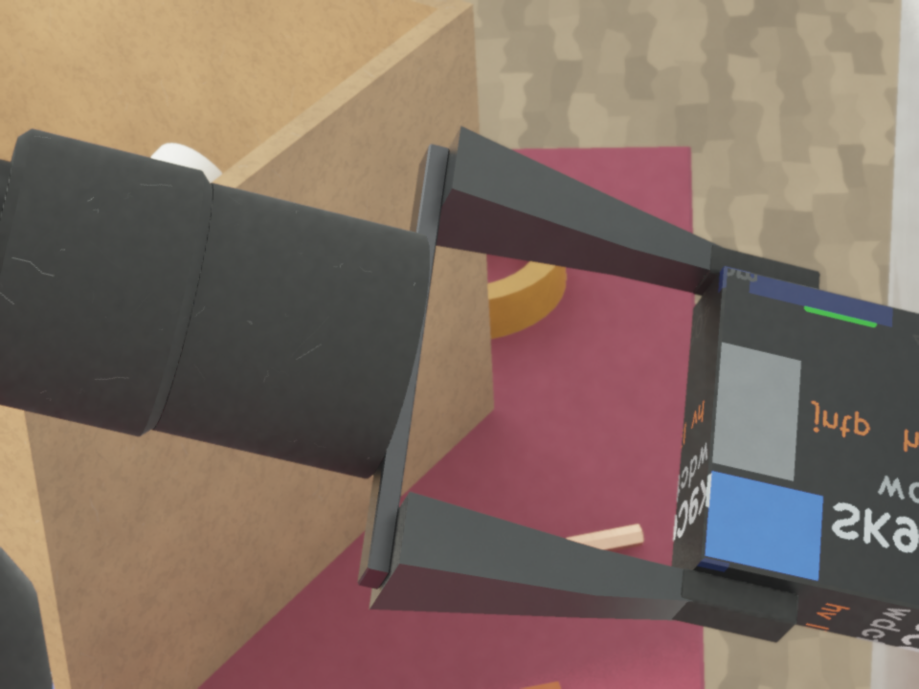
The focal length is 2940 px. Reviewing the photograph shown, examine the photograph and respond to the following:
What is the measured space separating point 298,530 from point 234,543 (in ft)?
0.158

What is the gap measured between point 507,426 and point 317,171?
0.227 m

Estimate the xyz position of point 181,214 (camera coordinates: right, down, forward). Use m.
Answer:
(-0.070, -0.033, 0.744)

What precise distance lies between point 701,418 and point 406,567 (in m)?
0.103

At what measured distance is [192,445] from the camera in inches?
46.96

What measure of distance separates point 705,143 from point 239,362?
229.0 centimetres

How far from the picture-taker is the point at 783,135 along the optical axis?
300.8 centimetres

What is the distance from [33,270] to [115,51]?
0.691 metres

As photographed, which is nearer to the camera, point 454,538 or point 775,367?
point 454,538

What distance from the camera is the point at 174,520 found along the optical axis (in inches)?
47.17

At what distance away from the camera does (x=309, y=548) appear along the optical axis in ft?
4.252

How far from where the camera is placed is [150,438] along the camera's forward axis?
116.6 cm

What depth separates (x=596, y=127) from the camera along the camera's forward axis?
303.8 centimetres

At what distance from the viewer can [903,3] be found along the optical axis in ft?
5.016

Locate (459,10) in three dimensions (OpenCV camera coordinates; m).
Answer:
(0.000, -0.144, 1.268)

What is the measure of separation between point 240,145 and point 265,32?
7.2cm

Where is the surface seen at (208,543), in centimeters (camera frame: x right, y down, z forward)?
(-10.5, 8.3, 122.5)

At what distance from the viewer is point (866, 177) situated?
9.637 ft

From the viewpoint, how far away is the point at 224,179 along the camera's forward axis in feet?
3.831
